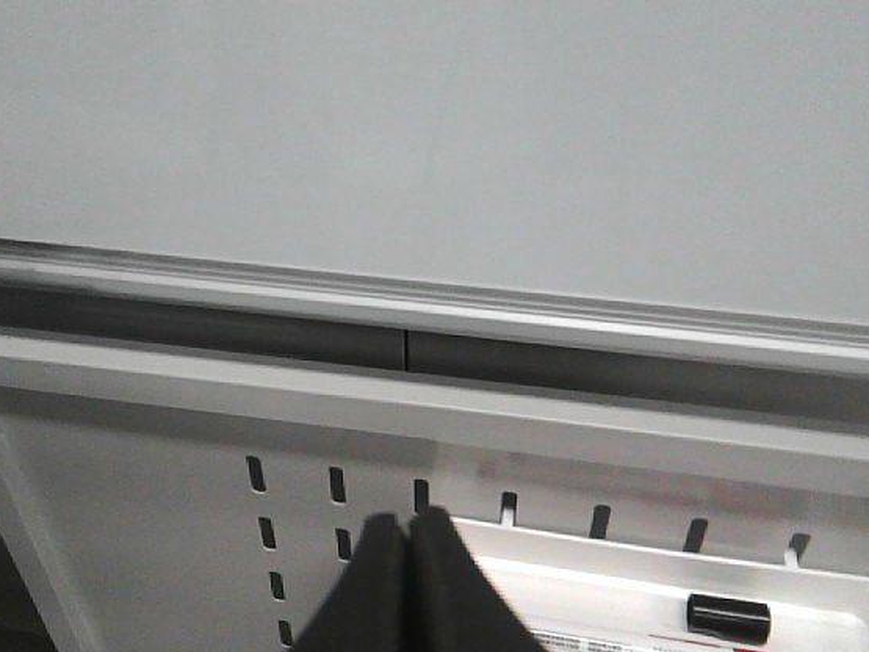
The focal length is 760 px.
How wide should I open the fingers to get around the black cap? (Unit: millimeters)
17
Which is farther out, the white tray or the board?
white tray
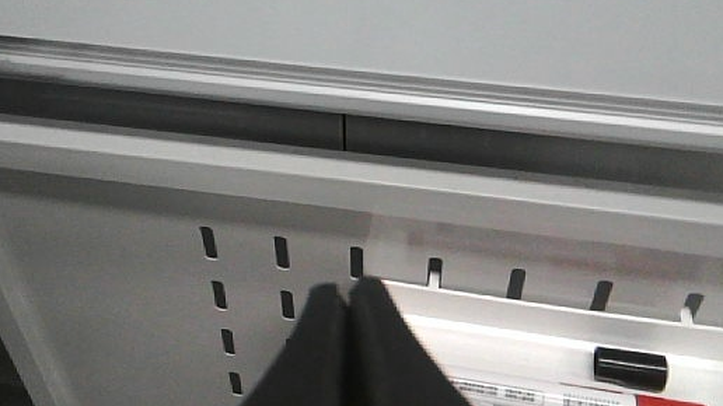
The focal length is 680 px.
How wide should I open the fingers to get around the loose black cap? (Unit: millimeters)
16
